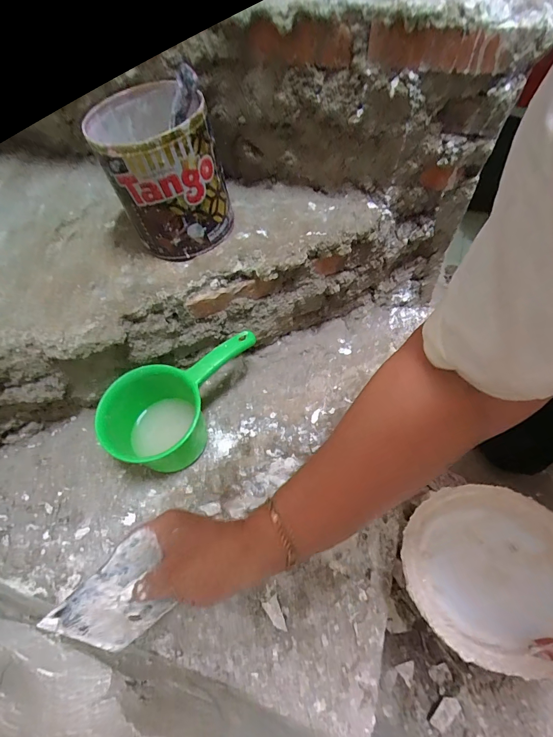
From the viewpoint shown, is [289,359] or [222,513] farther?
[289,359]

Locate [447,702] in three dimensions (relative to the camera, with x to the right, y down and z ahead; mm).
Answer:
(275, 537, 564)

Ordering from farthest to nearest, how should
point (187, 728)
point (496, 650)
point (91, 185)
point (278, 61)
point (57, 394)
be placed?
point (91, 185), point (57, 394), point (278, 61), point (496, 650), point (187, 728)

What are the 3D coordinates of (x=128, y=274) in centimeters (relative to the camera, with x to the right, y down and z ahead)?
(-20.9, -13.3, 49.6)

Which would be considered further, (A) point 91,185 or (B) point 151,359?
(A) point 91,185

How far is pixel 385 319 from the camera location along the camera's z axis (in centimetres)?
68.9

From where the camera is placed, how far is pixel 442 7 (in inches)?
14.16

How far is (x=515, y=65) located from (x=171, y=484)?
2.227 feet

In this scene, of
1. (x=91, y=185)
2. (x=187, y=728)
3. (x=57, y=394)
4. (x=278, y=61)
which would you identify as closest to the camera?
(x=187, y=728)

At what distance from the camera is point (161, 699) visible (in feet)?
1.026

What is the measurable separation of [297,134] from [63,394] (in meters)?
0.494

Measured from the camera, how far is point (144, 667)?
1.246ft

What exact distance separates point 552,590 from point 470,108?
538mm

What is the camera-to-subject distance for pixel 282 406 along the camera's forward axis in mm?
604

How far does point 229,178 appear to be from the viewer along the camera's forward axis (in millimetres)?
553

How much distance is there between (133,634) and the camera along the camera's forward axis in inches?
12.10

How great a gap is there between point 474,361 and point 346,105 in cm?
39.3

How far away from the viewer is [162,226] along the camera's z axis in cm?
45.7

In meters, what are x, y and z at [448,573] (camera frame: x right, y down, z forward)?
(0.193, 0.230, 0.394)

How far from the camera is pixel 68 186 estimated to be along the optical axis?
597 mm

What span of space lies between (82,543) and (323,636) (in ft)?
1.165

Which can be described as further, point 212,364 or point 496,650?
point 212,364

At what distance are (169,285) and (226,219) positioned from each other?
12.5 cm
